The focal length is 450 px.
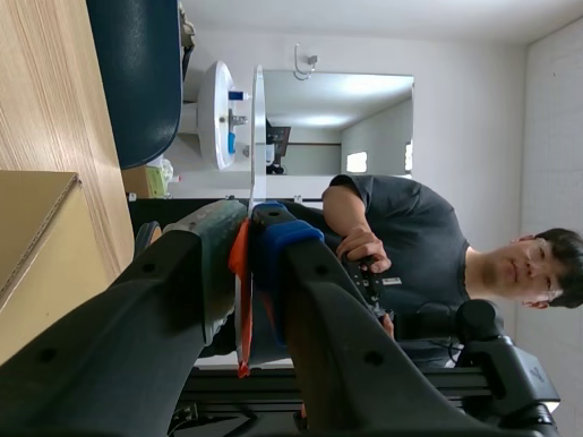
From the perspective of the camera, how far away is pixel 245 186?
236.2 cm

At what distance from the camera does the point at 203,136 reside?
2.28m

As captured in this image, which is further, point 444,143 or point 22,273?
point 444,143

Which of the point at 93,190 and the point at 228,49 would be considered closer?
the point at 93,190

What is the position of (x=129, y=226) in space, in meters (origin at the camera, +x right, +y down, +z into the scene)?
(-0.223, 0.012, 0.612)

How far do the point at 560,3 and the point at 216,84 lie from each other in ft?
5.52

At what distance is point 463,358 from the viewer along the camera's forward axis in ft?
3.01

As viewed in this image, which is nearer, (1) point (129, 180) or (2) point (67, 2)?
(2) point (67, 2)

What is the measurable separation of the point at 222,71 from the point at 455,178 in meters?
1.48

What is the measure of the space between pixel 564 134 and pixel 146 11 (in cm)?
238.9

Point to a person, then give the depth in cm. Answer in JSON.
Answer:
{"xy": [420, 256], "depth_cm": 109.8}

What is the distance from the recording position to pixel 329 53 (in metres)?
2.52

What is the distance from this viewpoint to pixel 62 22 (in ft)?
1.25

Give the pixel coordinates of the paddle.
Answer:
[258, 130]

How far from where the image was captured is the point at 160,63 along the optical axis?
54.1cm

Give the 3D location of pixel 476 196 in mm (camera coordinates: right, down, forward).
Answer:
(1106, -133, 2647)

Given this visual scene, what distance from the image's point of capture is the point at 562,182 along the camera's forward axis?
7.552 ft

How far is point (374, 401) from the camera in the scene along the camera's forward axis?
0.196 feet

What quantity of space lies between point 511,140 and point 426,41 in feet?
2.55
